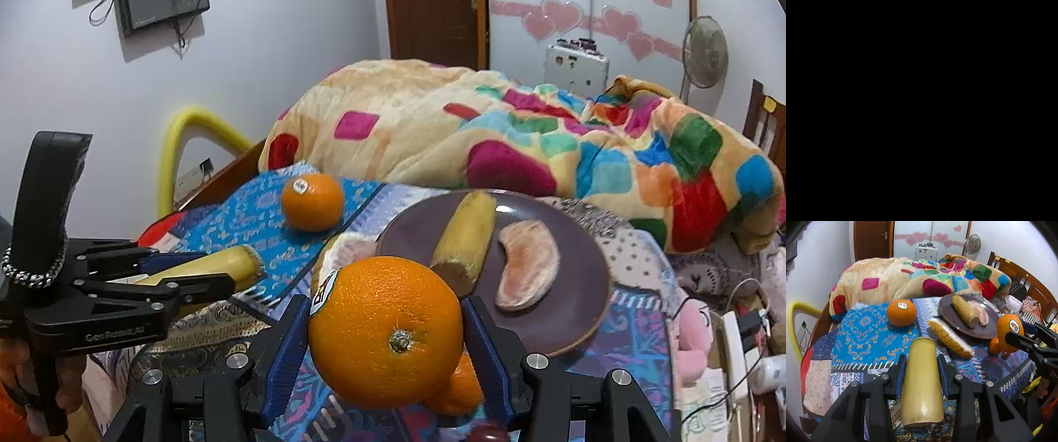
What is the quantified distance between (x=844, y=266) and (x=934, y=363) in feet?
8.053

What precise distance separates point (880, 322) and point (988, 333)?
26.8 centimetres

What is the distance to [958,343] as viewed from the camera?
17.5cm

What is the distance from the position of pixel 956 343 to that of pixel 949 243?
223.6 centimetres

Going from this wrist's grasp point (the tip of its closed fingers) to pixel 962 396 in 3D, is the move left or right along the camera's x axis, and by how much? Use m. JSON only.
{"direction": "right", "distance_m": 0.027}

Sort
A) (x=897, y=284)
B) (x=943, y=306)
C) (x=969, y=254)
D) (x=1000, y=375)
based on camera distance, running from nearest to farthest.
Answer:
(x=1000, y=375) → (x=943, y=306) → (x=897, y=284) → (x=969, y=254)

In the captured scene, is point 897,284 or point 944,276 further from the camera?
point 944,276

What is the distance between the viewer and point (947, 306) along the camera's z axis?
0.919 feet

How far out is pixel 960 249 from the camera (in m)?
1.599

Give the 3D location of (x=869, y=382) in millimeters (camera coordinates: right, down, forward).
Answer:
(-44, 43, 70)

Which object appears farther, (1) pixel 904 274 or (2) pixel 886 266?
(2) pixel 886 266

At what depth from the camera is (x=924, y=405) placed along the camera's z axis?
64mm

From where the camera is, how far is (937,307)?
0.290 meters

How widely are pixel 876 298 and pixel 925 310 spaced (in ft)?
0.925

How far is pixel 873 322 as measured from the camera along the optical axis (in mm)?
237

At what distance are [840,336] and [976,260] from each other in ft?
7.303

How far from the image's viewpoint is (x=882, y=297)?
43.1 centimetres

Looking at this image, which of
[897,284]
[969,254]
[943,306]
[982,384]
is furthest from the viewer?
[969,254]

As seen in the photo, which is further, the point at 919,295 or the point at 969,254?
the point at 969,254

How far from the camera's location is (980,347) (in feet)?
0.668

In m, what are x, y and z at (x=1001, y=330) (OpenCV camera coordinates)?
(0.112, 0.000, 0.116)

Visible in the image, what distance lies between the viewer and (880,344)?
19.5 centimetres

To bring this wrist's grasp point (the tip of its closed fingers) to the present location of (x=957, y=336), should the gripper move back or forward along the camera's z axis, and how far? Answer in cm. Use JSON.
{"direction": "forward", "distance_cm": 5.3}

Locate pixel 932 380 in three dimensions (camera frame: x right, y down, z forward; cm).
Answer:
(0.9, 4.4, 8.5)

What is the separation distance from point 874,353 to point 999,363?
0.262 metres

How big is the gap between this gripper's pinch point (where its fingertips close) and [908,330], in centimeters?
10.8

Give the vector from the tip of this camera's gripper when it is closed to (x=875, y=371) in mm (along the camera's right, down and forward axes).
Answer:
(-81, 35, 26)
